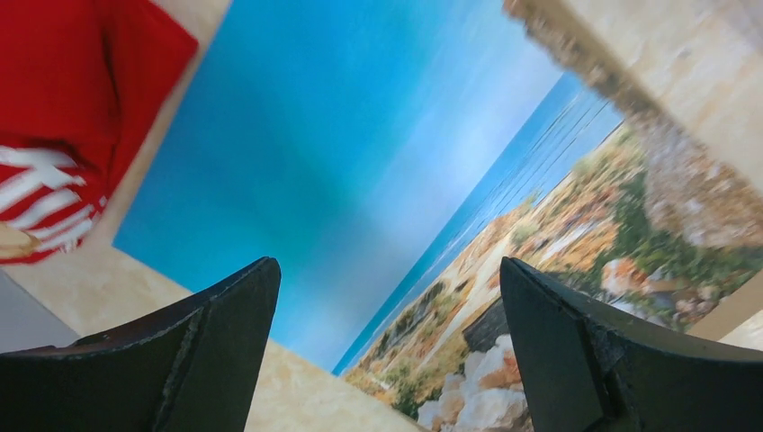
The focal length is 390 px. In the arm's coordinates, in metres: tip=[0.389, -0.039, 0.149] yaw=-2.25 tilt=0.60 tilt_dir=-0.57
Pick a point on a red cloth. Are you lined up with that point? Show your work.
Red cloth: at (96, 54)
Spot straight below the gripper: (400, 194)
Offset right in the picture ≈ -0.155 m
Offset up in the picture ≈ 0.084 m
Picture right, in the arm's axes = (cos(yaw), sin(yaw)) = (cos(-2.25), sin(-2.25)) = (-0.628, -0.778)
Picture up, in the arm's axes = (-sin(yaw), cos(yaw)) = (0.778, -0.628)
Move = offset right × picture right + offset up × picture up = -0.155 × (-0.628, -0.778) + 0.084 × (0.778, -0.628) = (0.163, 0.068) m
Goal = tip + move = (0.389, -0.039) + (0.163, 0.068) = (0.552, 0.029) m
Length of the move = √(0.163² + 0.068²) = 0.177 m
Lined up (within 0.02 m)? 0.177 ≥ 0.02, so no
